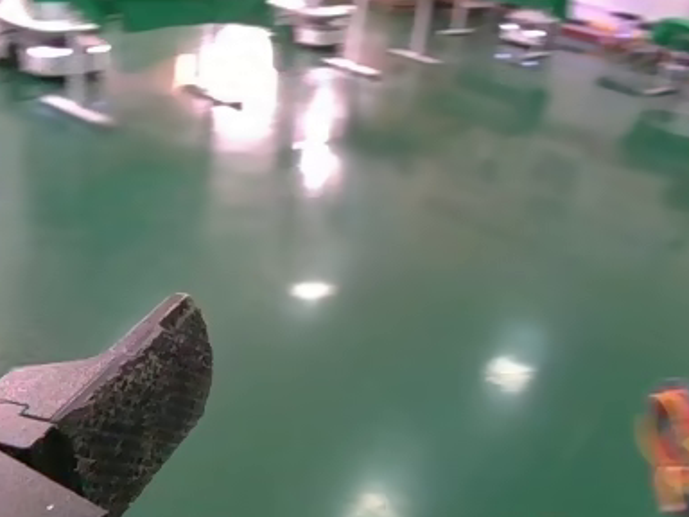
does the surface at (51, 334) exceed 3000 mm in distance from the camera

no

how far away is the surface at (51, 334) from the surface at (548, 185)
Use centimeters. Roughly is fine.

around 226 cm

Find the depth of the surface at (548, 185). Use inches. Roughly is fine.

around 139 in

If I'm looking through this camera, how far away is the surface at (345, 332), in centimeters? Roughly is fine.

around 235 cm

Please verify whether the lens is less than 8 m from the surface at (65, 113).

yes

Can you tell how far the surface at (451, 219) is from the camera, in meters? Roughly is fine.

around 3.11 m

